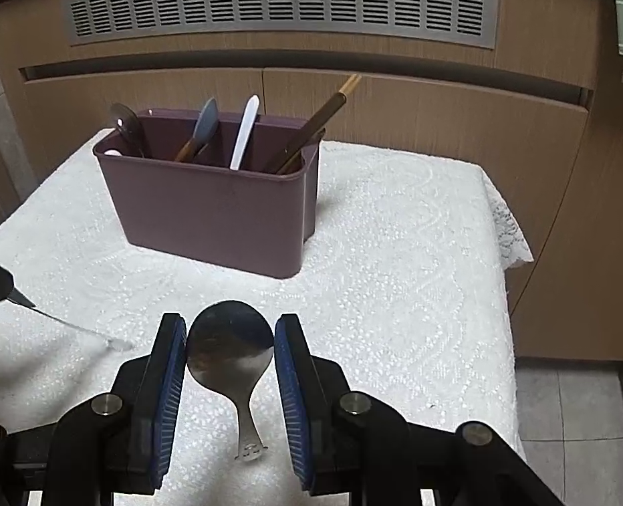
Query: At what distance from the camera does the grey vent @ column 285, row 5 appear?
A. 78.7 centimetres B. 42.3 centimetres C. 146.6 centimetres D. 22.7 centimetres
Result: B
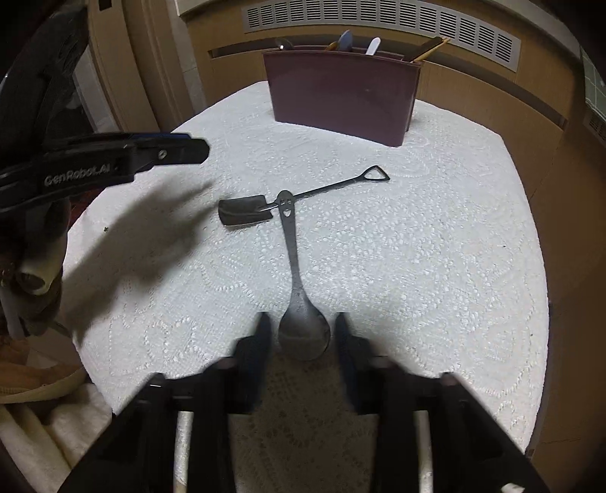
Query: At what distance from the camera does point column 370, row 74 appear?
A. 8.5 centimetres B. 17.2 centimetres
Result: B
